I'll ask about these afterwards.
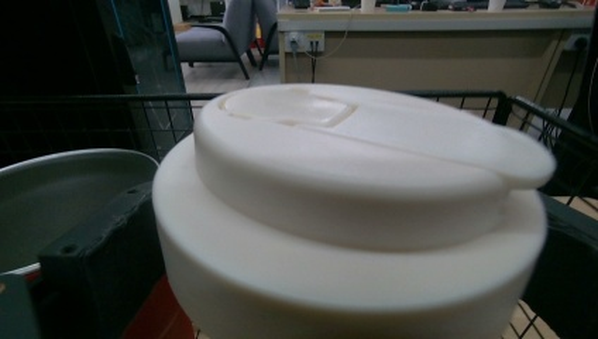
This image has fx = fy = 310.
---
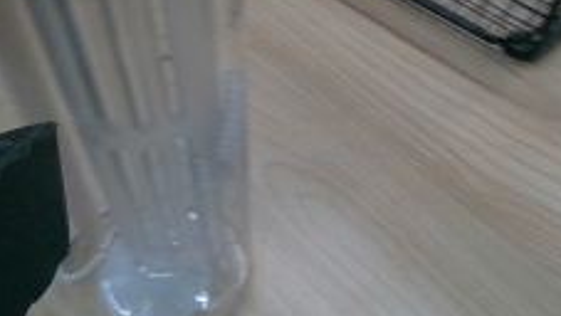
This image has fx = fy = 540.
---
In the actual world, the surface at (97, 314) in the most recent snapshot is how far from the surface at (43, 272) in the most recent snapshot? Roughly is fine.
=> About 0.1 m, straight-line.
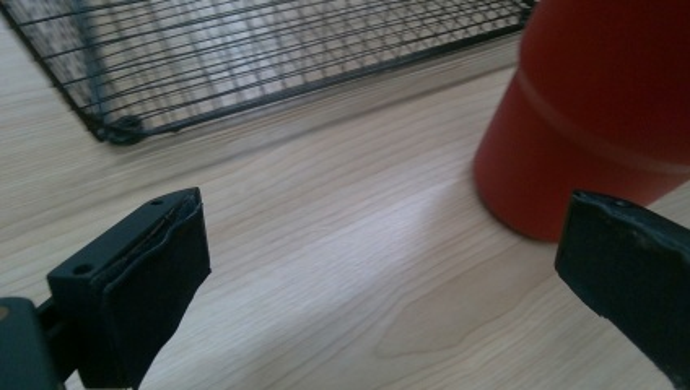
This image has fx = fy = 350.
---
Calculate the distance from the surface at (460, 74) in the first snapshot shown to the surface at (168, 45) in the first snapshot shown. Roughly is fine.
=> Roughly 1.4 m in a straight line.
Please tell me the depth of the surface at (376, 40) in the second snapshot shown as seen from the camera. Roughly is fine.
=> The camera is 0.3 m from the surface at (376, 40) in the second snapshot shown.
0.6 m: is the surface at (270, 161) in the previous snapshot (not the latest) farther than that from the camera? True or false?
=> False
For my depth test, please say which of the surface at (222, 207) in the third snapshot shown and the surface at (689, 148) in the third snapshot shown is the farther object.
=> The farther one is the surface at (222, 207) in the third snapshot shown.
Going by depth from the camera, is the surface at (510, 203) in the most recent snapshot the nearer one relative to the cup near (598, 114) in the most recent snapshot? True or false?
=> False
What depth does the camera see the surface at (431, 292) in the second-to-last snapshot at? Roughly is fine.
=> Its depth is about 0.2 m.
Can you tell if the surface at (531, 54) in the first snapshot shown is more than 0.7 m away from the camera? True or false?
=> True
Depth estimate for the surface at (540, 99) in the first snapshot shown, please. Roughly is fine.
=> Its depth is about 1.4 m.
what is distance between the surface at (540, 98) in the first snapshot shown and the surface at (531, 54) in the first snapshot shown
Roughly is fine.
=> They're about 0.2 m apart.
